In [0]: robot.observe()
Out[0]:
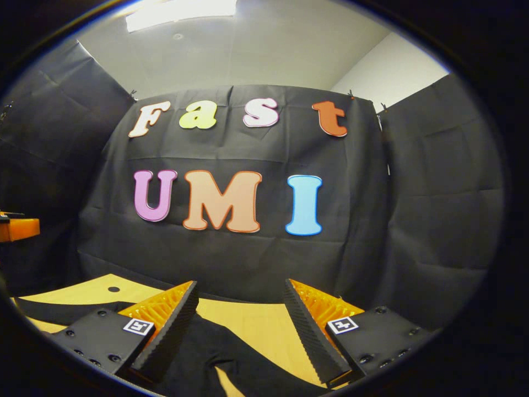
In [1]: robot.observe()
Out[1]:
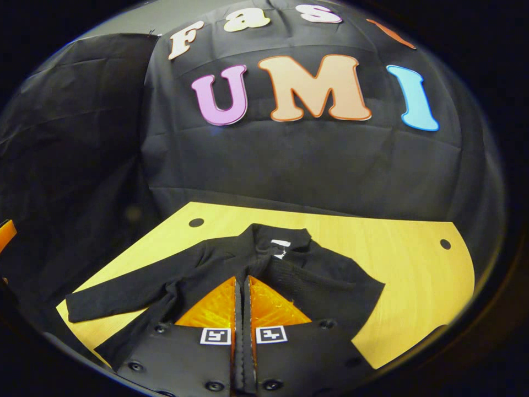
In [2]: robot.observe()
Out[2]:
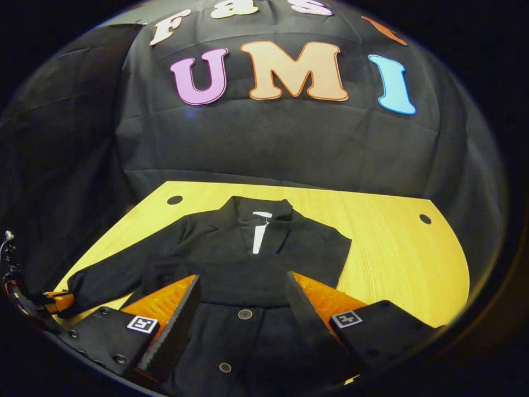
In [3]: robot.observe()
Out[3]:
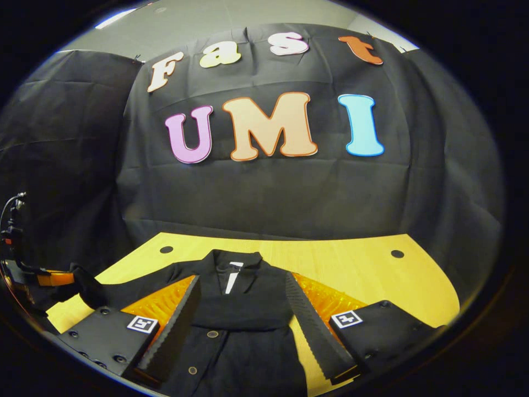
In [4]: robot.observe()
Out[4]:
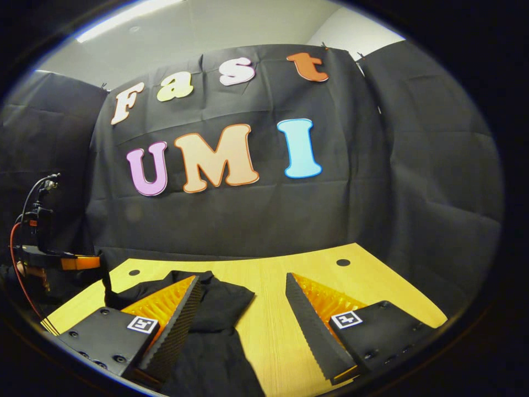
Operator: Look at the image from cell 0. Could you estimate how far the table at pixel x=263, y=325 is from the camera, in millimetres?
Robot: 423mm.
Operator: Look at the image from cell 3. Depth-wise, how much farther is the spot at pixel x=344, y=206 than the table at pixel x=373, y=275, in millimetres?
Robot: My estimate is 296mm.
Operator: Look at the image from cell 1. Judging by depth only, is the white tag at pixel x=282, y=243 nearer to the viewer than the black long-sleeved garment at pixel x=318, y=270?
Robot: No.
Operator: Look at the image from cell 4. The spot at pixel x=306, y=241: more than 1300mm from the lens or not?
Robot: No.
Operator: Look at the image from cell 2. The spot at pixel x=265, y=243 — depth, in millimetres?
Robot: 371mm from the camera.
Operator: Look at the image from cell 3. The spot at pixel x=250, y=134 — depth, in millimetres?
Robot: The depth is 713mm.
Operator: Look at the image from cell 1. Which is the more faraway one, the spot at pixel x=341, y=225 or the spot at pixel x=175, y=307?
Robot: I think the spot at pixel x=341, y=225.
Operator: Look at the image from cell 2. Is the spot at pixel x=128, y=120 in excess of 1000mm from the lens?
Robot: No.
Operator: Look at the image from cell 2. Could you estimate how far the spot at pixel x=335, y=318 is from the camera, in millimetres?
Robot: Depth: 66mm.
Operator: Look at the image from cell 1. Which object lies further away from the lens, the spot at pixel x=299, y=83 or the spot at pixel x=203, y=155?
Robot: The spot at pixel x=203, y=155 is more distant.
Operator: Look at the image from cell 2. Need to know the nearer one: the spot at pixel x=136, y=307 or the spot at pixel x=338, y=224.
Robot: The spot at pixel x=136, y=307, it seems.
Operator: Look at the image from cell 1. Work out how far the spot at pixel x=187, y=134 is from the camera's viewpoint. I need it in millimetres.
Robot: 732mm.
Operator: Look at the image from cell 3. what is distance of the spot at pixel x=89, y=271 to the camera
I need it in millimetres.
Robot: Approximately 639mm.
